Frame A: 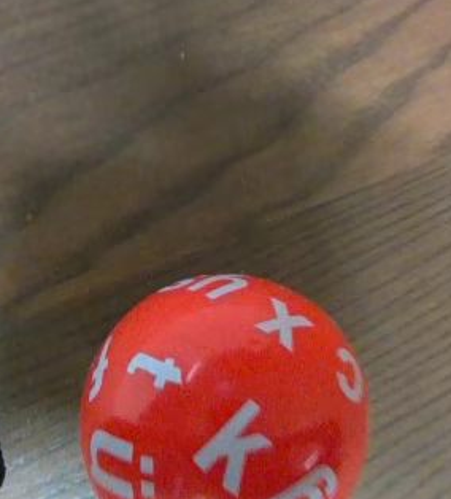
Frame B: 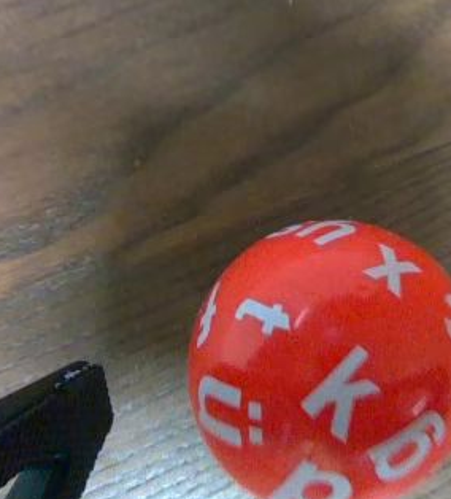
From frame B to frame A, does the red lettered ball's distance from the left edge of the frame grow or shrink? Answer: shrink
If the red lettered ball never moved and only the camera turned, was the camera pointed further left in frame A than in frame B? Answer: no
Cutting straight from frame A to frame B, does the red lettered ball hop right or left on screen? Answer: right
